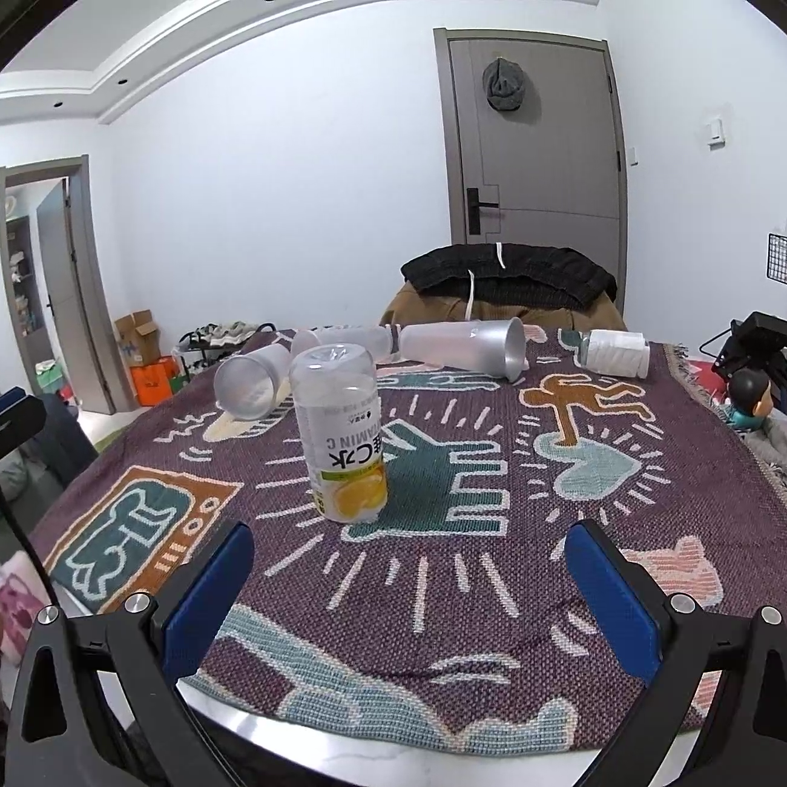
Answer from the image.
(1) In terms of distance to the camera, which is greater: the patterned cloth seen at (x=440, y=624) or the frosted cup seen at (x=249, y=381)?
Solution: The frosted cup lies farther out.
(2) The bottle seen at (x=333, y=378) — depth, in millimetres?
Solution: About 241 mm.
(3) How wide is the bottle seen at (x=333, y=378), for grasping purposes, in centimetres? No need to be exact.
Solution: roughly 6 cm
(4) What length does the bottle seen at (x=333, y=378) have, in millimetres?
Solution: 137 mm end to end.
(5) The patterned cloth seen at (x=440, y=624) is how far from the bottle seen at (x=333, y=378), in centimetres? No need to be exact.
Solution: About 17 cm, straight-line.
